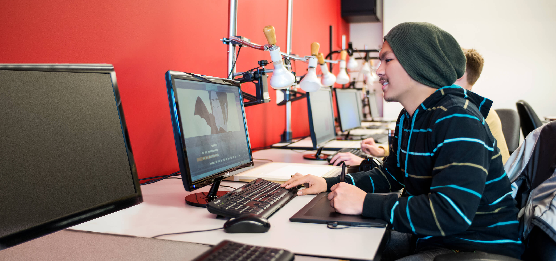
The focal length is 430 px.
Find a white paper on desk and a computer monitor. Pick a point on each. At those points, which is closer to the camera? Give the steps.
White paper on desk: pixel (286, 171), depth ~ 155.7 cm
Computer monitor: pixel (207, 131), depth ~ 122.0 cm
Comparison: 122.0 < 155.7
Closer to the camera: computer monitor
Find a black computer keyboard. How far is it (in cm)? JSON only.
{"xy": [252, 199], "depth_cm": 115.9}
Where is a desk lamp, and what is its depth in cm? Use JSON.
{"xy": [276, 59], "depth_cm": 146.4}
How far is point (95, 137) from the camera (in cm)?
90.5
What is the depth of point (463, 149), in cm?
101.4
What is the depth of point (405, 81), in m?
1.23
